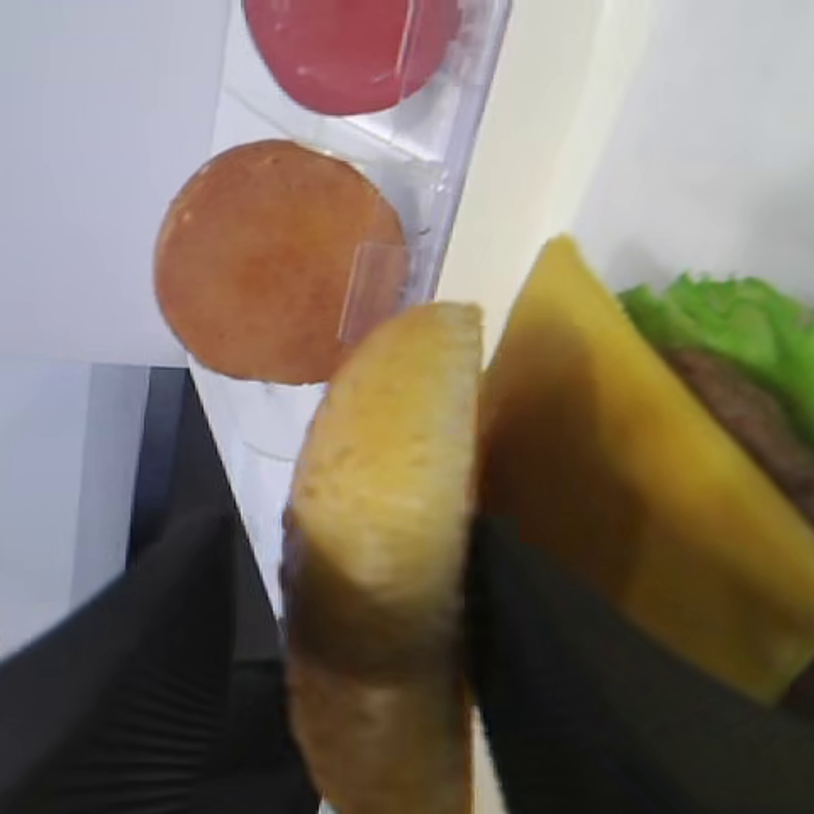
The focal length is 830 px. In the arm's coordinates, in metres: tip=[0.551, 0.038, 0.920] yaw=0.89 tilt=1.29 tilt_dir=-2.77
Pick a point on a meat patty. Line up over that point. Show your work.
Meat patty: pixel (799, 473)
Spot straight below the gripper: (357, 551)
Offset right in the image ≈ 0.028 m
Offset up in the image ≈ 0.012 m
Image right, in the arm's axes = (cos(yaw), sin(yaw)) = (cos(0.89), sin(0.89)) = (0.629, 0.777)
Image up, in the arm's axes = (-sin(yaw), cos(yaw)) = (-0.777, 0.629)
Move = offset right × image right + offset up × image up = 0.028 × (0.629, 0.777) + 0.012 × (-0.777, 0.629) = (0.008, 0.029) m
Target = tip + move = (0.551, 0.038) + (0.008, 0.029) = (0.559, 0.067) m
Length of the move = √(0.008² + 0.029²) = 0.030 m
Already lined up (within 0.02 m)? 0.030 ≥ 0.02, so no
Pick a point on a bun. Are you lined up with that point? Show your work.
Bun: pixel (380, 645)
Spot straight below the gripper: (357, 551)
Offset right in the image ≈ 0.012 m
Offset up in the image ≈ -0.011 m
Image right, in the arm's axes = (cos(yaw), sin(yaw)) = (cos(0.89), sin(0.89)) = (0.629, 0.777)
Image up, in the arm's axes = (-sin(yaw), cos(yaw)) = (-0.777, 0.629)
Move = offset right × image right + offset up × image up = 0.012 × (0.629, 0.777) + (-0.011) × (-0.777, 0.629) = (0.016, 0.002) m
Target = tip + move = (0.551, 0.038) + (0.016, 0.002) = (0.567, 0.040) m
Length of the move = √(0.016² + 0.002²) = 0.016 m
Lined up (within 0.02 m)? 0.016 < 0.02, so yes
